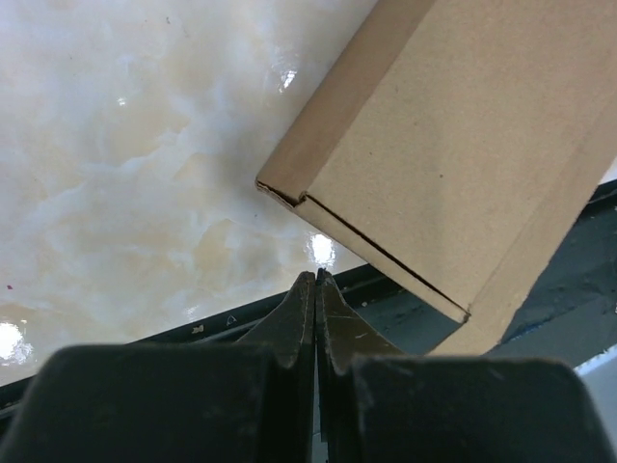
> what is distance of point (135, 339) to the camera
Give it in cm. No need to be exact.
Approx. 16 centimetres
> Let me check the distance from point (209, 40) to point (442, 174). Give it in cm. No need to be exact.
Approx. 10 centimetres
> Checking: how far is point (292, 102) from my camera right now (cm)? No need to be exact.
Approx. 16 centimetres
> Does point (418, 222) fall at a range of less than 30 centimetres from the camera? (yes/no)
Yes
